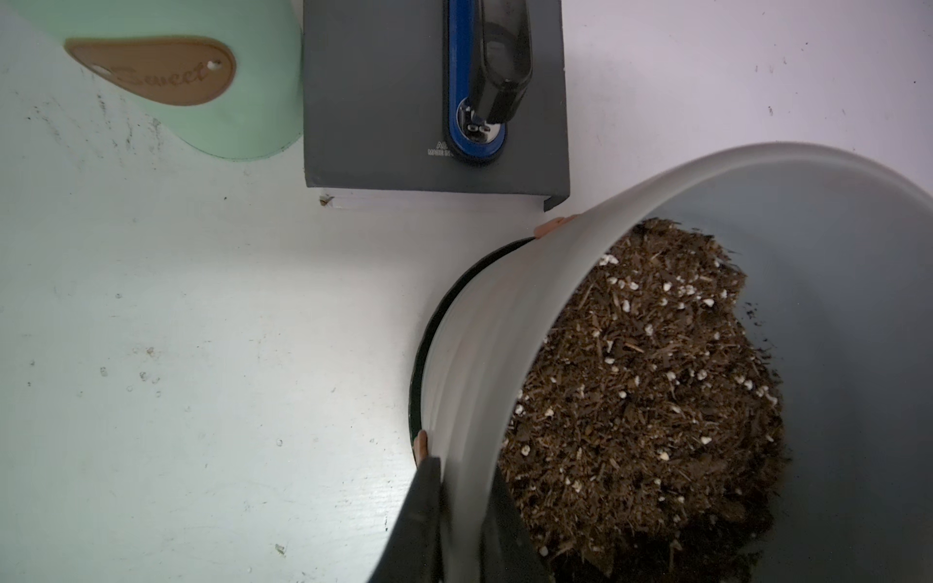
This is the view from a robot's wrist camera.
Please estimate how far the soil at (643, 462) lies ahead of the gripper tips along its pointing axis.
4 cm.
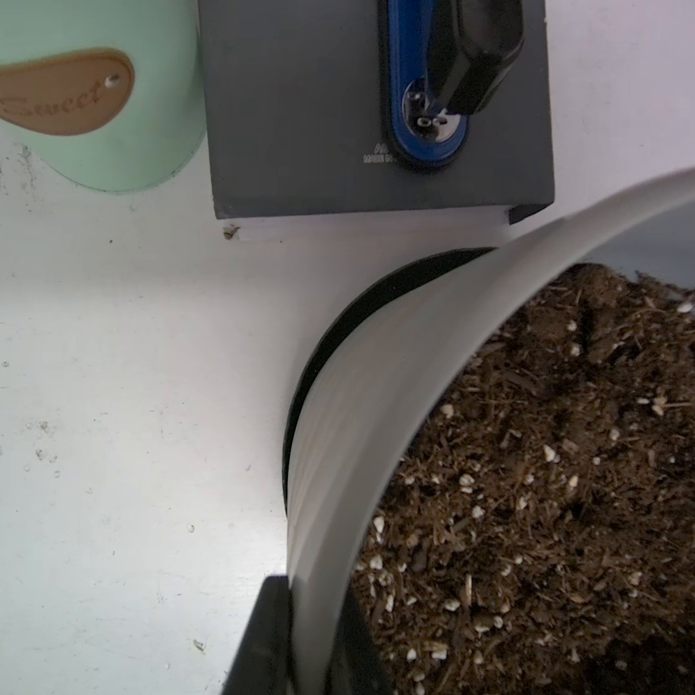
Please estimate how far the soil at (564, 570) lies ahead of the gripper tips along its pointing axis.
4 cm.
